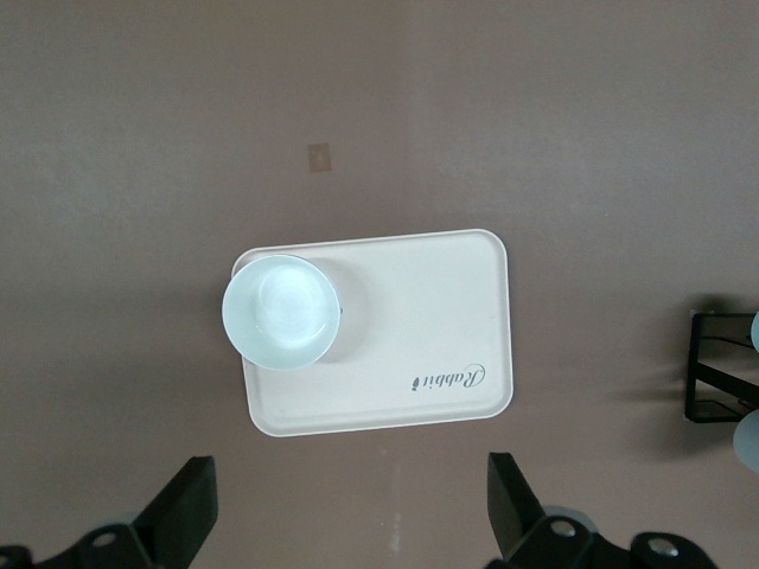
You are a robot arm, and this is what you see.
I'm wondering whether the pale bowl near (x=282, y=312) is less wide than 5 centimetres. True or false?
False
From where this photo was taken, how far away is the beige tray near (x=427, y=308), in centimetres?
Around 52.4 centimetres
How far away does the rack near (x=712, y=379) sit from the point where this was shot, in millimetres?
Around 501 millimetres
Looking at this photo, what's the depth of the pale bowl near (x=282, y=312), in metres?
Around 0.504 metres
